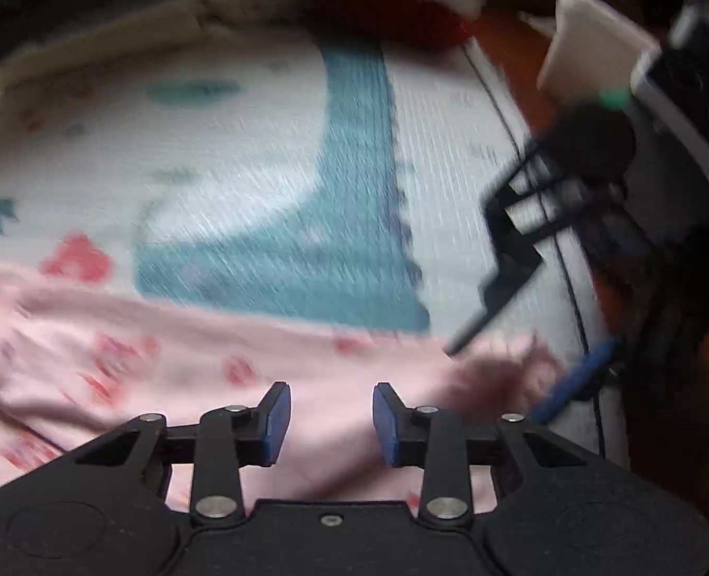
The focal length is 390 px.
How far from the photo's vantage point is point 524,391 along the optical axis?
19.1cm

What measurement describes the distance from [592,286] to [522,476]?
10.03 inches

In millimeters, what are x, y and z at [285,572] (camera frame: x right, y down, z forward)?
(-10, 42, 45)

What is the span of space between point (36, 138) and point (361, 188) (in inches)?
12.58

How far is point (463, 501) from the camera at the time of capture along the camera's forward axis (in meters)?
0.061

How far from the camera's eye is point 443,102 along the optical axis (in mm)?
368

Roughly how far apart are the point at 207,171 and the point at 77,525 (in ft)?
0.841

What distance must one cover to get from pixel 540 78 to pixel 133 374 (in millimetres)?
607

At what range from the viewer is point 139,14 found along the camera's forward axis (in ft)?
0.996

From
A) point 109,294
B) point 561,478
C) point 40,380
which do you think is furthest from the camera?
point 109,294

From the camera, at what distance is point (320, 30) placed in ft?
1.437

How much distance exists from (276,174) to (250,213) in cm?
4.2

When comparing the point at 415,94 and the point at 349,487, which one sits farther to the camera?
the point at 415,94

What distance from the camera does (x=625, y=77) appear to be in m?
0.372

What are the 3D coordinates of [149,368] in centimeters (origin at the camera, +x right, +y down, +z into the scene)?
(-10.5, 4.1, 17.7)

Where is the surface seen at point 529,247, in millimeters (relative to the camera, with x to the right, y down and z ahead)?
(75, -18, 153)

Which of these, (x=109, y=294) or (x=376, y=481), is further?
(x=109, y=294)

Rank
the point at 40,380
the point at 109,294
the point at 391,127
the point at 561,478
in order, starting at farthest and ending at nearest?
the point at 391,127 → the point at 109,294 → the point at 40,380 → the point at 561,478

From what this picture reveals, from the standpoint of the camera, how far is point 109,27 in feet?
0.966

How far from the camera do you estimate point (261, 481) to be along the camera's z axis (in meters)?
0.159

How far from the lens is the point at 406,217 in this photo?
26.4cm

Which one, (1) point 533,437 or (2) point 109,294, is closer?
(1) point 533,437

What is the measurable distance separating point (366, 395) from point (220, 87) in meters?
0.315
